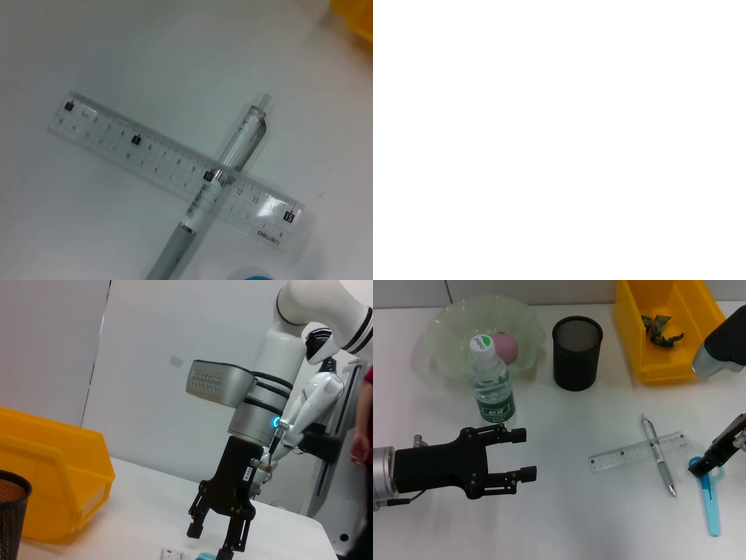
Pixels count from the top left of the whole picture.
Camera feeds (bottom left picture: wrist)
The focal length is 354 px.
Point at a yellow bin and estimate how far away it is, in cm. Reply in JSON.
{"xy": [53, 484], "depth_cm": 41.9}
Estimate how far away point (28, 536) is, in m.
0.437
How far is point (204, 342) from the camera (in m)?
0.830
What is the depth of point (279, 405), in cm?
46.4
